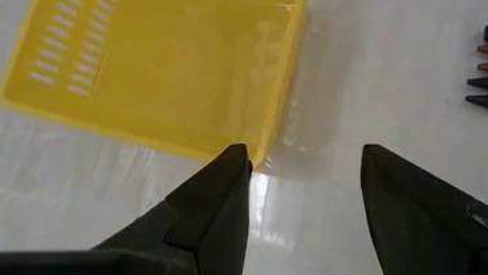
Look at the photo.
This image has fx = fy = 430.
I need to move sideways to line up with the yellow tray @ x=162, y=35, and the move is 8 cm left.
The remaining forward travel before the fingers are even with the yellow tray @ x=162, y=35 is 17 cm.
